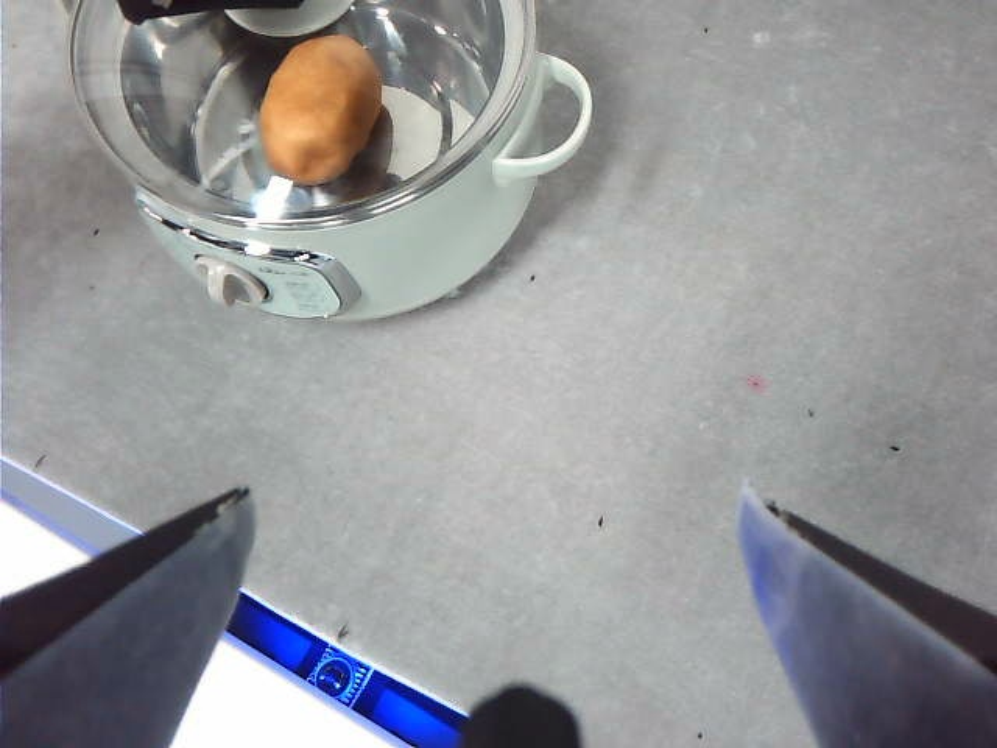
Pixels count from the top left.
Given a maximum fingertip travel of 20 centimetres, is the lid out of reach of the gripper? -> Yes.
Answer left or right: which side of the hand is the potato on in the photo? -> Left.
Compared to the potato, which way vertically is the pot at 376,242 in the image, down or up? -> Down.
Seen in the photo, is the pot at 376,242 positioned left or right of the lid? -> Right.
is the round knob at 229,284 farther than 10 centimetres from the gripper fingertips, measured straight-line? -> Yes.
